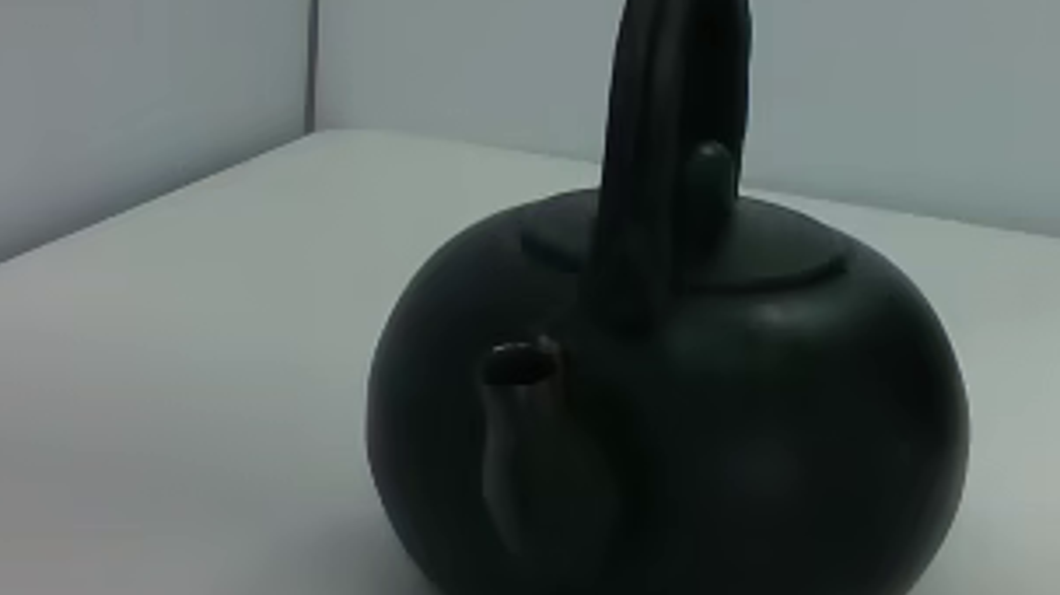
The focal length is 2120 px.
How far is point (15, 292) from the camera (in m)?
0.700
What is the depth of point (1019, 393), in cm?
65.9
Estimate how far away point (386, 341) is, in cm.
48.1
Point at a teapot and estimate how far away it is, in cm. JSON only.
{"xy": [680, 425], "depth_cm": 42.1}
